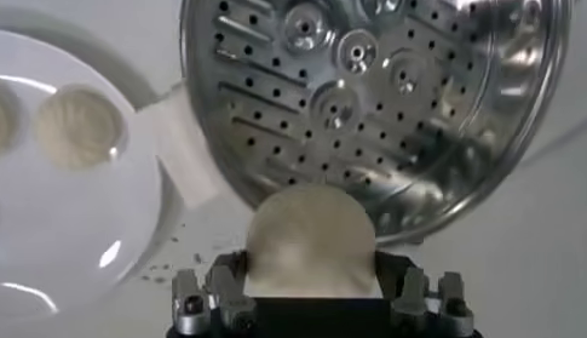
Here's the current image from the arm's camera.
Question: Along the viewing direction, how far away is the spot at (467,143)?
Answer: Approximately 37.3 centimetres.

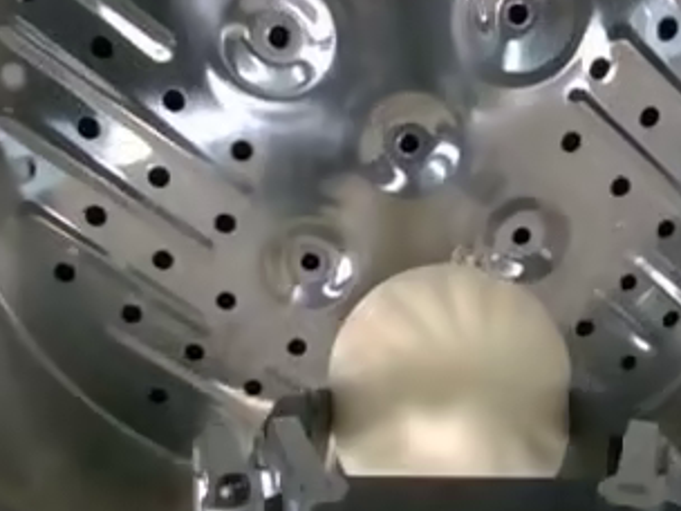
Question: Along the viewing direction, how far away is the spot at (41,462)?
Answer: Approximately 23.5 centimetres.

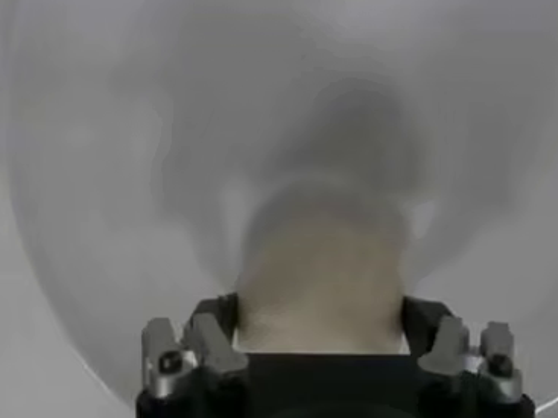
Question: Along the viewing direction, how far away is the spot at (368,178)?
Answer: Approximately 23.9 centimetres.

